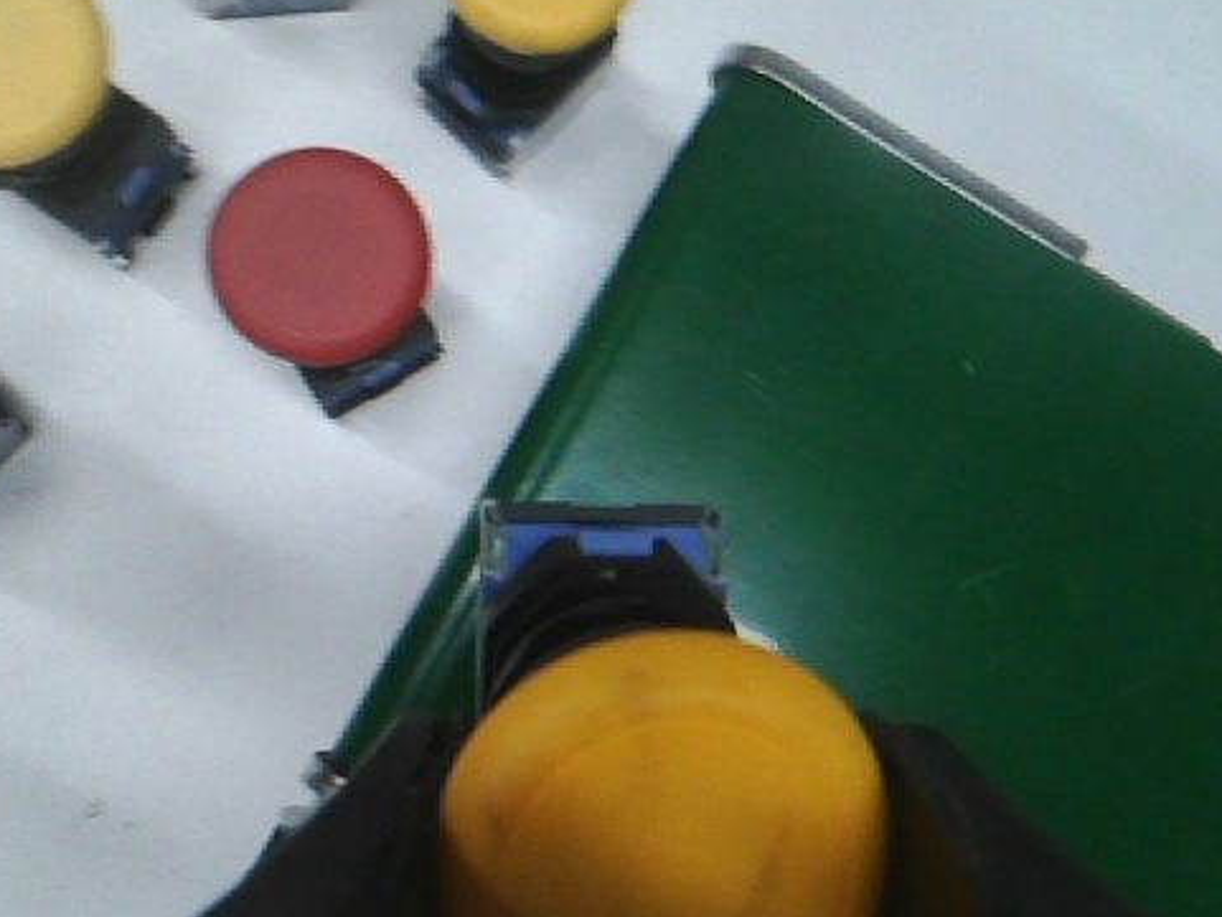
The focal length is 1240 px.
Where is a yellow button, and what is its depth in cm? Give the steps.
Location: (661, 854)
Edge pixels: (445, 854), (885, 854)
Size in pixels = 885 - 445 = 440 px
Actual size ~ 3.7 cm
Depth = focal length * actual size / size in pixels = 1240 * 3.7 / 440 = 10.4 cm
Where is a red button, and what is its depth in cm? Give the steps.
Location: (323, 255)
Edge pixels: (207, 257), (430, 257)
Size in pixels = 430 - 207 = 223 px
Actual size ~ 3.8 cm
Depth = focal length * actual size / size in pixels = 1240 * 3.8 / 223 = 21.1 cm
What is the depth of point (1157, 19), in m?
0.333
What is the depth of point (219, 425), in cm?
28.6
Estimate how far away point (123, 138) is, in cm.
24.8
